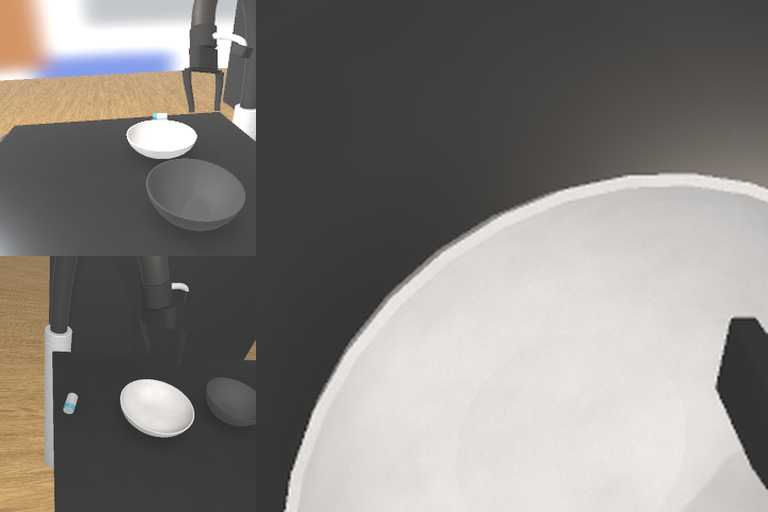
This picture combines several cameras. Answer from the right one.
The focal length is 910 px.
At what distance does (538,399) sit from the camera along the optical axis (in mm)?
288

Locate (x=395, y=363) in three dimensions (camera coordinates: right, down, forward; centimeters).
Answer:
(-3.3, 3.0, 25.7)

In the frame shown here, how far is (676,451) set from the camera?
0.307 m

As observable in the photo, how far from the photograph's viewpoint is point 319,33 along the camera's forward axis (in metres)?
0.245

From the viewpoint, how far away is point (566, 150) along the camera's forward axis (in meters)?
0.276

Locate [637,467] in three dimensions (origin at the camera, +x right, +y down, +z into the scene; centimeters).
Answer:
(4.0, 6.8, 30.4)

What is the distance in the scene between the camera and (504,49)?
0.262 m

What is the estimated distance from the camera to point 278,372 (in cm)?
26.4

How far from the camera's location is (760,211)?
0.253 metres

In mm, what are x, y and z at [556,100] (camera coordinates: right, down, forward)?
(13, -46, 271)

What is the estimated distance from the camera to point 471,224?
27.2 centimetres

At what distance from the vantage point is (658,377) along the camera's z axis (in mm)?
299
